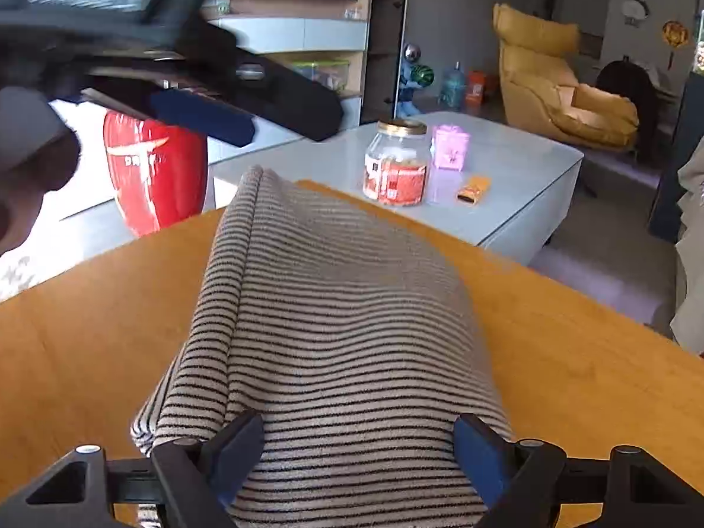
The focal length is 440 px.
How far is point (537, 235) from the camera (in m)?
1.08
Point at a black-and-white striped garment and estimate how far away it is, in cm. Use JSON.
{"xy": [351, 457], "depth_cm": 12.9}
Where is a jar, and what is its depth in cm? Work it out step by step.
Pixel: (397, 153)
Opposite edges: (365, 158), (428, 165)
Span in pixels = √((428 − 365)² + (165 − 158)²) = 63 px
Physical span ≈ 10.9 cm
Distance = focal length × physical span / span in pixels = 440 × 10.9 / 63 = 76.1 cm
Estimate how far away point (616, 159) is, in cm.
306.4
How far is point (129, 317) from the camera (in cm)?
29.4
